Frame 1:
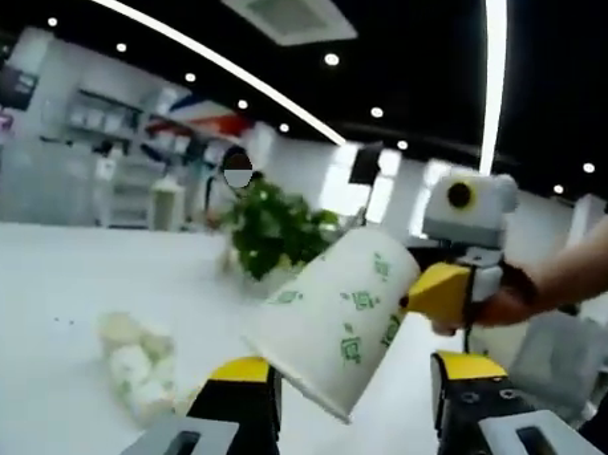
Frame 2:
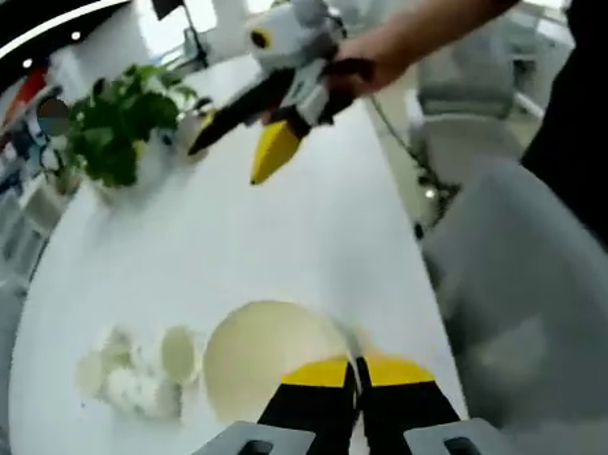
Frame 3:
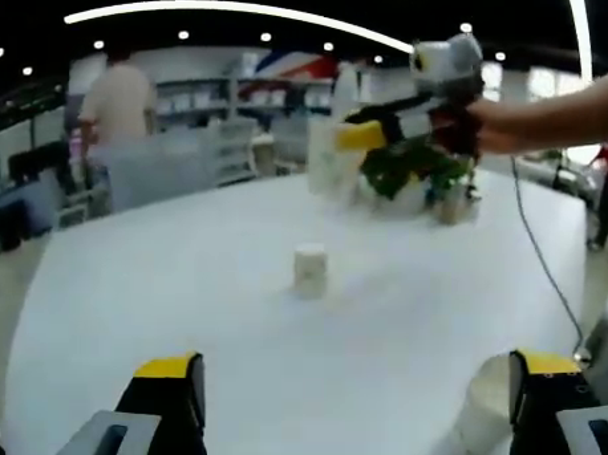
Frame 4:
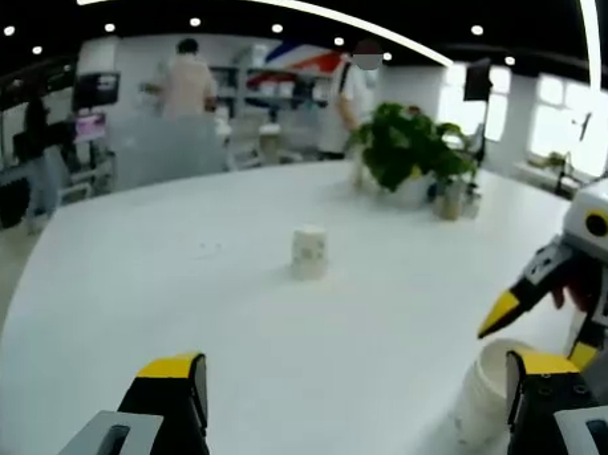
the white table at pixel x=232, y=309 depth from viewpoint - 0.38 m.
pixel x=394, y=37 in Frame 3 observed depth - 4.05 m.
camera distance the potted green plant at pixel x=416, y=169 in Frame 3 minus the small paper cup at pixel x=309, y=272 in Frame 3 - 0.27 m.
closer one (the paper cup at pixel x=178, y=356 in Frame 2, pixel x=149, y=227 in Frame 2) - The paper cup at pixel x=178, y=356 in Frame 2.
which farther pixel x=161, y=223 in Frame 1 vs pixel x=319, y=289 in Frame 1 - Pixel x=161, y=223 in Frame 1.
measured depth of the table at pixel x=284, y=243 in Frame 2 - 0.40 m.
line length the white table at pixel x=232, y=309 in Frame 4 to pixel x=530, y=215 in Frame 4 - 1.08 m.
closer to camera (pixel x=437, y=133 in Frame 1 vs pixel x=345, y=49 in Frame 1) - Pixel x=345, y=49 in Frame 1.
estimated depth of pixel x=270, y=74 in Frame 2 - 0.26 m.
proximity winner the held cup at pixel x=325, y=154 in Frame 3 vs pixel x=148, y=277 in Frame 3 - The held cup at pixel x=325, y=154 in Frame 3.
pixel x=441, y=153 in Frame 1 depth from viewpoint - 4.94 m.
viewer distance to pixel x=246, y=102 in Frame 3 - 4.82 m.
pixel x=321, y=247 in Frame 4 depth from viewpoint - 0.44 m.
